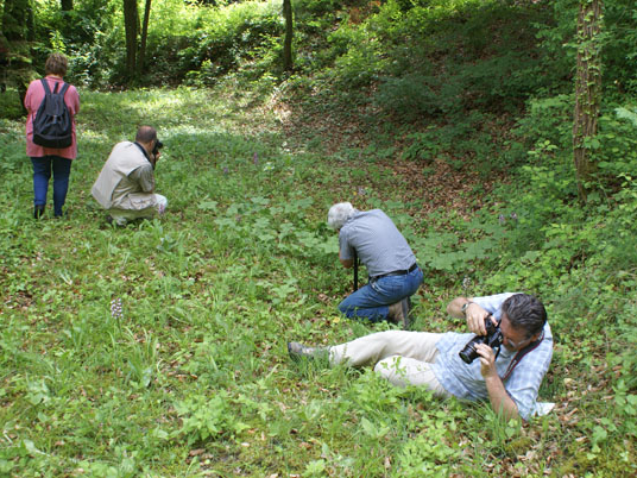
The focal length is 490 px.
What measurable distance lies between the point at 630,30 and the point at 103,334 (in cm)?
649

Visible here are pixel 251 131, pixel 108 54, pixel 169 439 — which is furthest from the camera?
pixel 108 54

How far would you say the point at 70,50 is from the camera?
2072 centimetres

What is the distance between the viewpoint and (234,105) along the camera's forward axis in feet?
46.8

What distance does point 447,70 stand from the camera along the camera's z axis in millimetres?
11892

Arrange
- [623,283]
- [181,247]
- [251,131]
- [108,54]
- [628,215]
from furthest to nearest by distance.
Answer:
[108,54] > [251,131] > [181,247] > [628,215] > [623,283]

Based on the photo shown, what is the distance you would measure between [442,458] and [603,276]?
226cm

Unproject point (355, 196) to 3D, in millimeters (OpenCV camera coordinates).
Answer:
(622, -700, 8062)

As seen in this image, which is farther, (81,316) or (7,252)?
(7,252)

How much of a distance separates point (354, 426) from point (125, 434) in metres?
1.48

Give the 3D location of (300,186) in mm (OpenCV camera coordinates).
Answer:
(-307, -886, 8154)

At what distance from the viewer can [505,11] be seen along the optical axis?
12430mm

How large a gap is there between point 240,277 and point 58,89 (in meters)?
3.11

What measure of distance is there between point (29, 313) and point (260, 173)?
4767 mm

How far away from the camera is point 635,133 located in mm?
5053

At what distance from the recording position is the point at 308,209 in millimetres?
7319

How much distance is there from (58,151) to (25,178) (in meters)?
1.66

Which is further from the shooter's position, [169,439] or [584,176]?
[584,176]

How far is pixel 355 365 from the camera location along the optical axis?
153 inches

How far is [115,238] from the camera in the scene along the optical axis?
565 centimetres

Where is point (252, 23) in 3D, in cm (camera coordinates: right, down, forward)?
(-253, -827, 1869)

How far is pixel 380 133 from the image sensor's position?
10.9 metres

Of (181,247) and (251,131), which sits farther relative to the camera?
(251,131)
